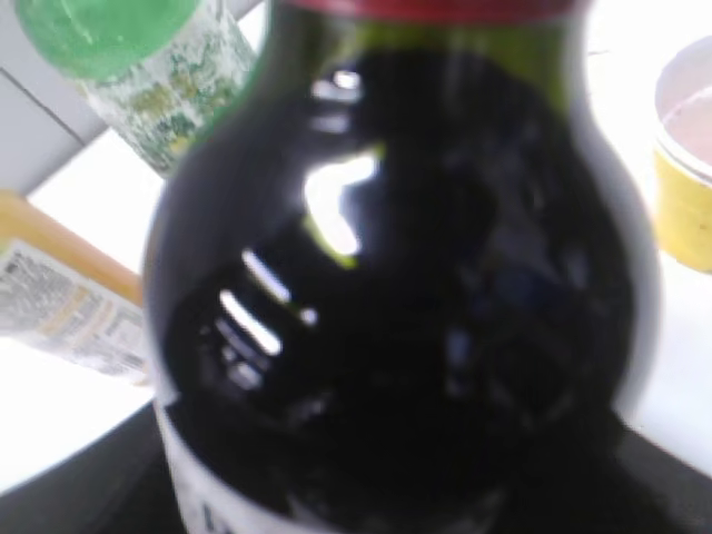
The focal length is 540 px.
Query: Between the surface at (665, 25) and the surface at (99, 364), what's the distance?
Result: roughly 354 mm
Query: Between the surface at (686, 184) and the surface at (664, 79), what's the distance?
Result: roughly 39 mm
Query: Between the surface at (63, 433) and the surface at (81, 405), what's the distance?
Result: roughly 17 mm
Query: Estimate how far from the lens the surface at (96, 190) is.
Result: roughly 408 mm
Query: How do the surface at (81, 405) and the surface at (664, 79) compare, which is closer to the camera?
Result: the surface at (664, 79)
